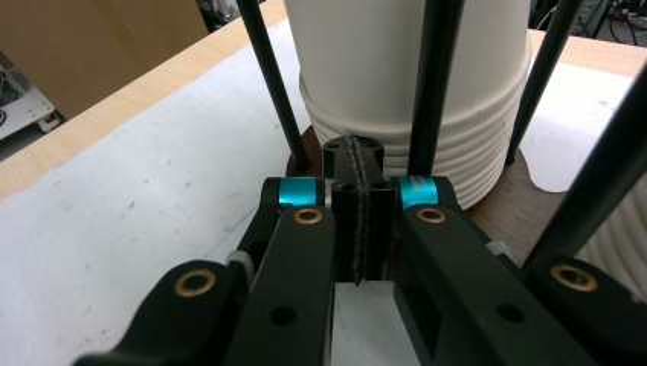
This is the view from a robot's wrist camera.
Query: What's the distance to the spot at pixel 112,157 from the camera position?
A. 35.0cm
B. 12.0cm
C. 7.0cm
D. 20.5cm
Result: D
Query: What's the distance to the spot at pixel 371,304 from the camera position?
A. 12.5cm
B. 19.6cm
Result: A
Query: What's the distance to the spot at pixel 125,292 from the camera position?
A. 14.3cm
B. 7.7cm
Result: A
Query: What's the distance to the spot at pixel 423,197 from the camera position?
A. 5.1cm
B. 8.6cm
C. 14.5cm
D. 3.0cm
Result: B
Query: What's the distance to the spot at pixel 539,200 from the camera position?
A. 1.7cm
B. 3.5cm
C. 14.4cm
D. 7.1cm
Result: C
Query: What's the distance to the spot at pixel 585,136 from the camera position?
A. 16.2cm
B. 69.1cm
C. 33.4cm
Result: A
